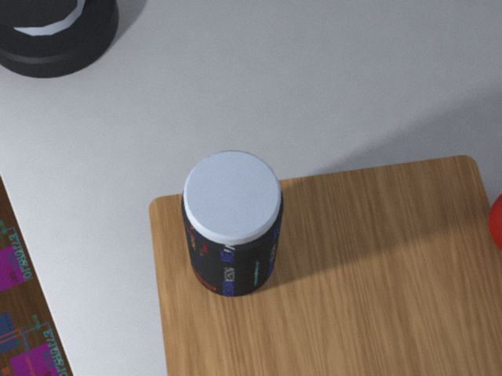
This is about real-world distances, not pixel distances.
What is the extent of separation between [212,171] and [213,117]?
199 mm

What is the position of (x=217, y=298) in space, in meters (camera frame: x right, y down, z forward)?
(-0.030, 0.098, 0.660)

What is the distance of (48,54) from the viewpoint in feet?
2.351

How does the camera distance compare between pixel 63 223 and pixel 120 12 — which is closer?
pixel 63 223

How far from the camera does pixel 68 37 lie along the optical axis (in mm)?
725

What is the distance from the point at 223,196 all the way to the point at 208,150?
19.0 centimetres

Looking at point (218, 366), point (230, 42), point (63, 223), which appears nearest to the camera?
point (218, 366)

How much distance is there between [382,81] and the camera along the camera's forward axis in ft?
2.469

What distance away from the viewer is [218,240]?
52.8 cm

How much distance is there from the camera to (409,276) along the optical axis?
2.202 ft

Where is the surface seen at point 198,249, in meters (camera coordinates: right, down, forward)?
(-0.040, 0.047, 0.566)

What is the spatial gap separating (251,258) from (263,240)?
0.026 m

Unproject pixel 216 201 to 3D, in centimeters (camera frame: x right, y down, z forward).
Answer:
(-2.4, 1.0, 53.3)

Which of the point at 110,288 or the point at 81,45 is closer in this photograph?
the point at 110,288

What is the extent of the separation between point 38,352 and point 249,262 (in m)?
0.819

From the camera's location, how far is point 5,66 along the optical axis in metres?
0.743

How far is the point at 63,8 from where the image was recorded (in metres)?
0.661

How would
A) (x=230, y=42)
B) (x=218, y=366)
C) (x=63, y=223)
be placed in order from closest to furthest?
(x=218, y=366) → (x=63, y=223) → (x=230, y=42)

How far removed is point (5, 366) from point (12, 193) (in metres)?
0.665

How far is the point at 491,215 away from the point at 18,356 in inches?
35.38

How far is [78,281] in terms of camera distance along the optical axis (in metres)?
0.664

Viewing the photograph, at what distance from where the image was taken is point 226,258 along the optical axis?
1.820 feet
